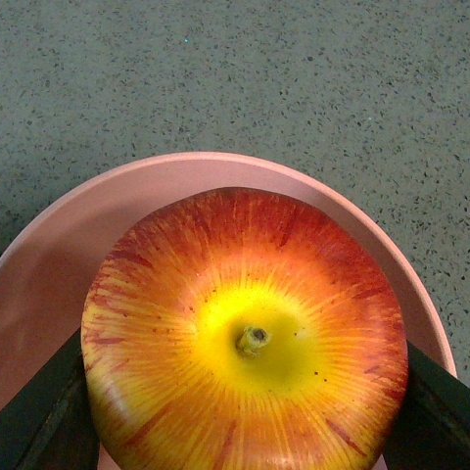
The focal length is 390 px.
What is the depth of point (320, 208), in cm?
12.4
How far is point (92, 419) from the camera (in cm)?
8.2
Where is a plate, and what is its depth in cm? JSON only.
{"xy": [27, 307], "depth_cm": 12.0}
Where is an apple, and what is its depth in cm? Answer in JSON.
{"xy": [243, 333], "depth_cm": 7.4}
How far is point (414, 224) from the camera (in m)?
0.184
